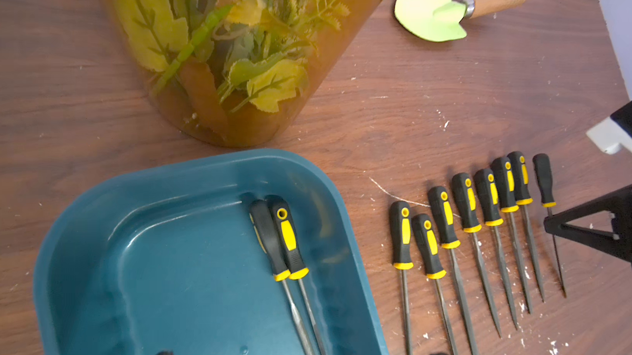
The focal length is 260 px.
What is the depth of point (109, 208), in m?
0.142
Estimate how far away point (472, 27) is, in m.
0.357
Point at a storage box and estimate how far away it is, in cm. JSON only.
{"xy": [187, 280], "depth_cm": 19.4}
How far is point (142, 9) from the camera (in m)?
0.120
